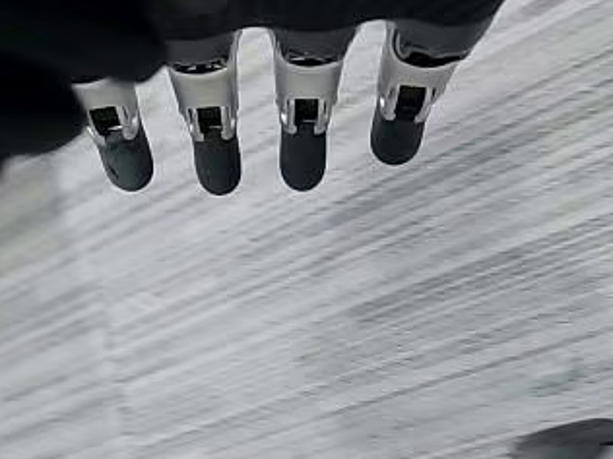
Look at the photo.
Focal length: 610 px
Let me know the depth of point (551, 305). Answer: 60.2 centimetres
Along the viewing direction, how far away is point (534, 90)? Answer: 60.4 centimetres
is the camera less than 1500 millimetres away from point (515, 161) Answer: yes
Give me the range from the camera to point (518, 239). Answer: 61.2 centimetres
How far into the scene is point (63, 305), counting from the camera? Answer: 88.9 centimetres
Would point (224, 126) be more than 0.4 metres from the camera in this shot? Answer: no
